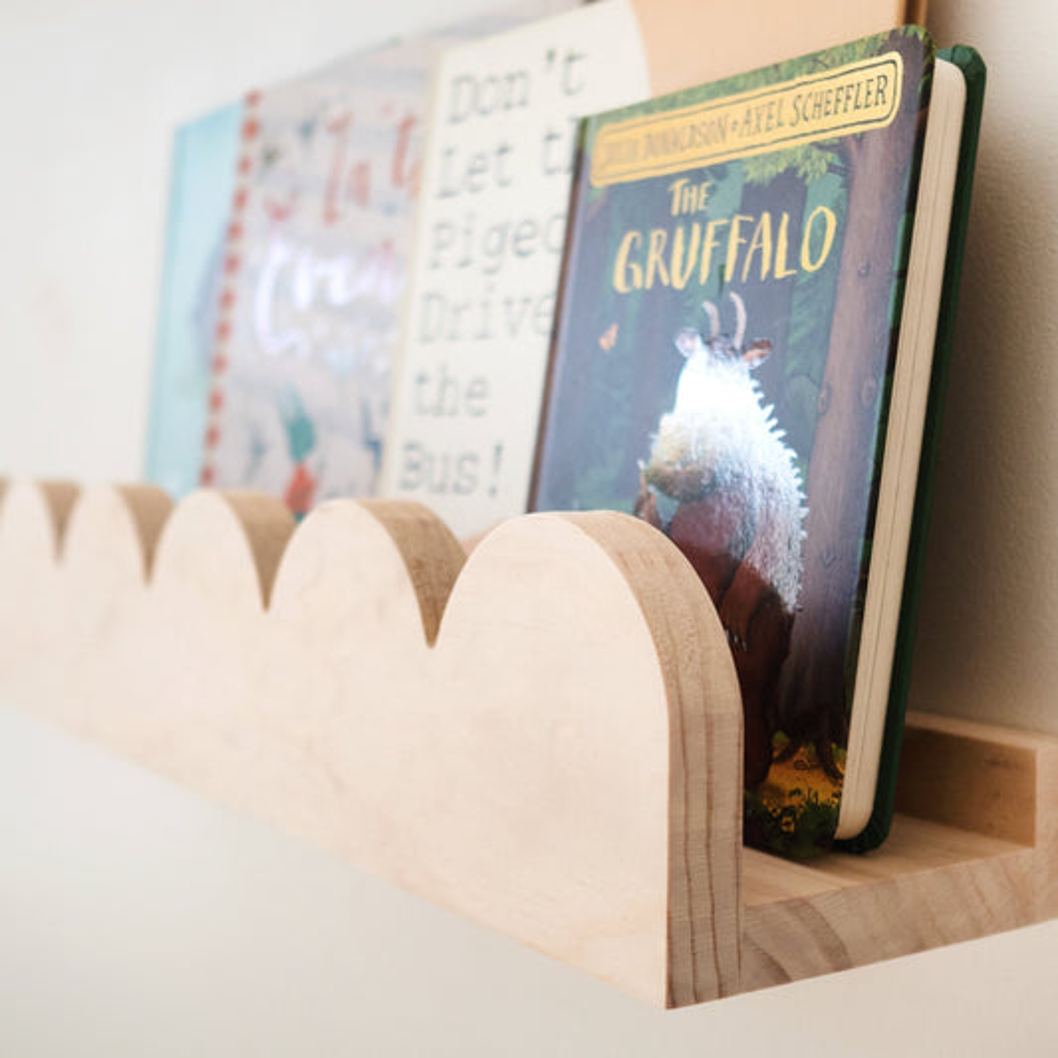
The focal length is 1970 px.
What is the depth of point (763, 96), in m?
0.500
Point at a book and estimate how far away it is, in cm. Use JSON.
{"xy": [771, 380], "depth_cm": 48.8}
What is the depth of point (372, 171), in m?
0.710
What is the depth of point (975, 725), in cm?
50.5
